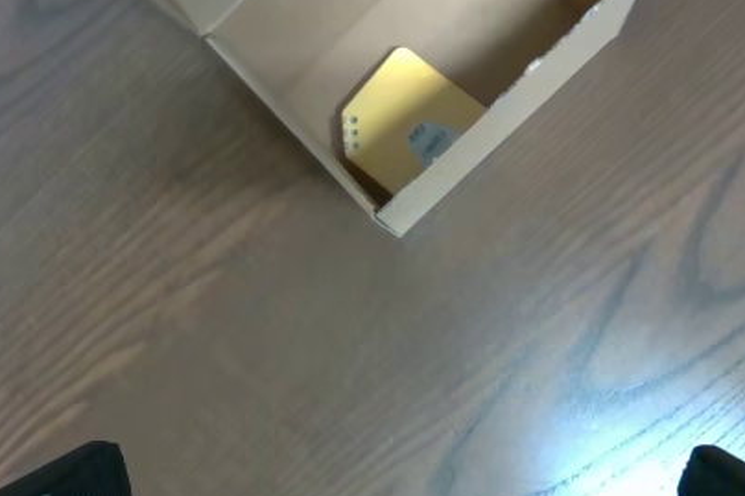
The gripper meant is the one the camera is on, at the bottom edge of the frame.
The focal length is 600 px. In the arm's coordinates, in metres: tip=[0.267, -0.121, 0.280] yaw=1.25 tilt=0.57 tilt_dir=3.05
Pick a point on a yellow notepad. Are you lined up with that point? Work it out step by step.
Yellow notepad: at (412, 113)
Where the gripper would land: (458, 362)
Gap right in the image: about -0.029 m
Gap up in the image: about 0.158 m
Image right, in the arm's axes = (cos(yaw), sin(yaw)) = (cos(1.25), sin(1.25)) = (0.315, 0.949)
Image up, in the arm's axes = (-sin(yaw), cos(yaw)) = (-0.949, 0.315)
Move = gap right * image right + gap up * image up = -0.029 * (0.315, 0.949) + 0.158 * (-0.949, 0.315) = (-0.159, 0.022) m
Goal = tip + move = (0.267, -0.121) + (-0.159, 0.022) = (0.108, -0.099) m
Length of the move = sqrt((-0.159)^2 + 0.022^2) = 0.161 m
Lined up (within 0.02 m)? 0.161 >= 0.02, so no
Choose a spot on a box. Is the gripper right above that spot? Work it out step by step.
Box: at (500, 2)
Where the gripper would land: (458, 362)
Gap right in the image: about 0.027 m
Gap up in the image: about 0.236 m
Image right, in the arm's axes = (cos(yaw), sin(yaw)) = (cos(1.25), sin(1.25)) = (0.315, 0.949)
Image up, in the arm's axes = (-sin(yaw), cos(yaw)) = (-0.949, 0.315)
Move = gap right * image right + gap up * image up = 0.027 * (0.315, 0.949) + 0.236 * (-0.949, 0.315) = (-0.215, 0.100) m
Goal = tip + move = (0.267, -0.121) + (-0.215, 0.100) = (0.052, -0.021) m
Length of the move = sqrt((-0.215)^2 + 0.100^2) = 0.237 m
Lined up (within 0.02 m)? 0.237 >= 0.02, so no
